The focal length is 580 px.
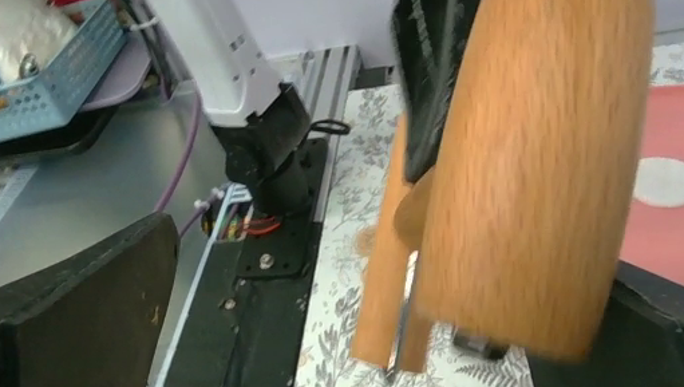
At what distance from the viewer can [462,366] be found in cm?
46.6

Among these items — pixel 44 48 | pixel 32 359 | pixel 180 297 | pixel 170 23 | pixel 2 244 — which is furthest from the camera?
pixel 44 48

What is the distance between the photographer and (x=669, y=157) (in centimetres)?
54.5

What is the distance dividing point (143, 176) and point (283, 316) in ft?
1.05

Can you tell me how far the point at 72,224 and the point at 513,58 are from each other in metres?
0.73

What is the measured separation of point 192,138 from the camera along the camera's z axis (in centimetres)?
76.6

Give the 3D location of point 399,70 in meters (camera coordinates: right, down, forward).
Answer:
(0.023, -0.050, 0.233)

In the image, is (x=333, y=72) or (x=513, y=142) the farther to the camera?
(x=333, y=72)

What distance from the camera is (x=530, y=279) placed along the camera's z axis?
84 millimetres

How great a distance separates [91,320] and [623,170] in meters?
0.09

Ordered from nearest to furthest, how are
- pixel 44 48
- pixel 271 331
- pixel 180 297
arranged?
pixel 271 331 → pixel 180 297 → pixel 44 48

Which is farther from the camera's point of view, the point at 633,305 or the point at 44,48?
the point at 44,48

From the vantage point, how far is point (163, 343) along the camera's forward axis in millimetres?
557

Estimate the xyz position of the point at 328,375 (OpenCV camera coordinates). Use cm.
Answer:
(-1.1, 15.0, 49.2)

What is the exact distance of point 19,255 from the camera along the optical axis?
2.327 feet

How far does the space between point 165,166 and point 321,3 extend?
0.31 meters

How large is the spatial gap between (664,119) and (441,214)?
582 mm

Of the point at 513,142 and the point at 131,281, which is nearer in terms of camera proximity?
the point at 513,142

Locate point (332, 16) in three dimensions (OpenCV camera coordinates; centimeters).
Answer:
(-1.4, -25.4, 81.6)

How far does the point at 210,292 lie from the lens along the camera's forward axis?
1.914 feet

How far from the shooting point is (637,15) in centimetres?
8.7

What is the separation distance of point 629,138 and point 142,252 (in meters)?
0.10

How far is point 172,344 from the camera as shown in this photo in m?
0.55
